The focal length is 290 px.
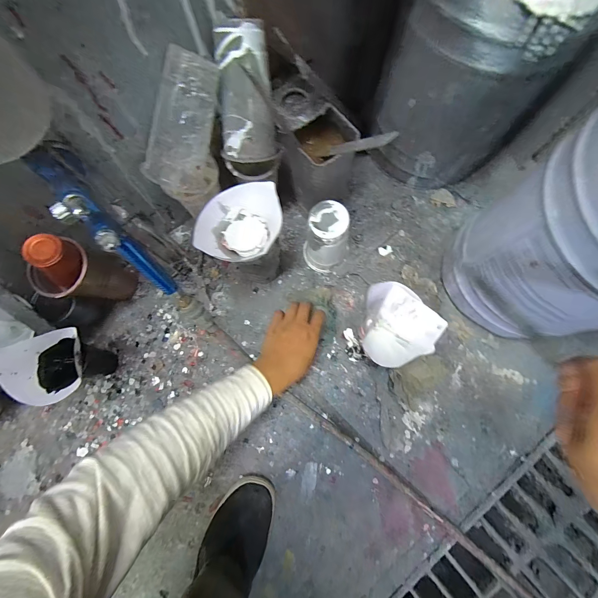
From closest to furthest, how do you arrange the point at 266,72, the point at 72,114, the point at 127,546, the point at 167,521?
the point at 127,546 → the point at 72,114 → the point at 266,72 → the point at 167,521

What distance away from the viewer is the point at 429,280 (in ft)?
1.930

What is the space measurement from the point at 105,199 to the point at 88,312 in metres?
0.225

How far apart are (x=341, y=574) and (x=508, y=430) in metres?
0.385

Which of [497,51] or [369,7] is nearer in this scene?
[497,51]

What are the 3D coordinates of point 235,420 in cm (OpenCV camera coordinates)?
(-7.6, 14.5, 34.9)

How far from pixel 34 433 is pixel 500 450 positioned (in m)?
0.846

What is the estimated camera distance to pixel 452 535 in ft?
1.601

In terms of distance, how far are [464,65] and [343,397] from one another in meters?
0.539

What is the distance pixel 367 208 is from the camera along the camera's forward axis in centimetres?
61.4

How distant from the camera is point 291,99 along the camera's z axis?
0.464 m

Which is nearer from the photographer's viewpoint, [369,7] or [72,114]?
[72,114]

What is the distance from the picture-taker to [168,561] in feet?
1.627

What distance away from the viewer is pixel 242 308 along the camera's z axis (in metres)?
0.579

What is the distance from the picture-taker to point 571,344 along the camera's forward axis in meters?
0.547

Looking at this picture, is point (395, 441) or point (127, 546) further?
point (395, 441)

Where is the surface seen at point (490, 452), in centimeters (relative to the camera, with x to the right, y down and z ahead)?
(34.5, 27.7, 52.8)

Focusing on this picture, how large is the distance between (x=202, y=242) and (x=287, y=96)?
0.887 ft

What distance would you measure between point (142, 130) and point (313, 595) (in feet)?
2.552

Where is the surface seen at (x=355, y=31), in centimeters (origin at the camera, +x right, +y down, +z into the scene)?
(10.8, -51.0, 55.8)

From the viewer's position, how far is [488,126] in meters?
0.465

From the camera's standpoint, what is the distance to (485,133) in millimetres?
479

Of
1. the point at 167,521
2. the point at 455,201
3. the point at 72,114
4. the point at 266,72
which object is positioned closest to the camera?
the point at 72,114
